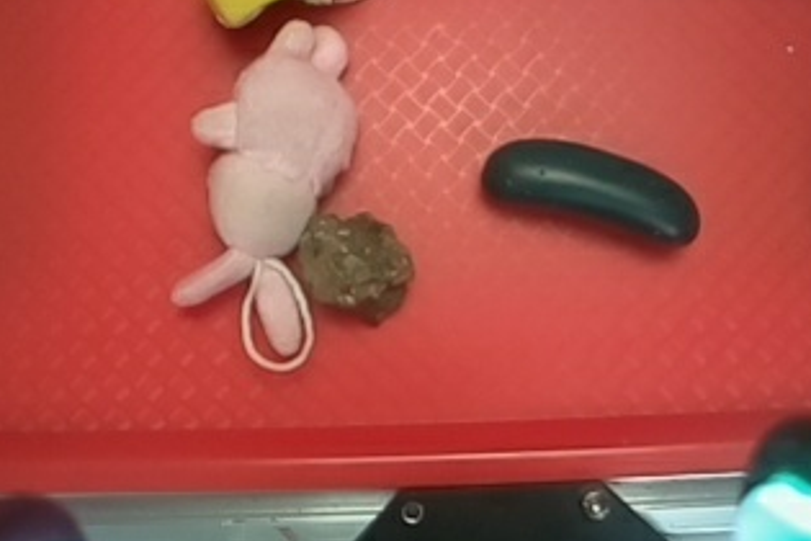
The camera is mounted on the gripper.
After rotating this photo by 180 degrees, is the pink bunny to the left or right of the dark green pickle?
Right
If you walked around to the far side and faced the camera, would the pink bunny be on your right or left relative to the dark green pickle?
Right
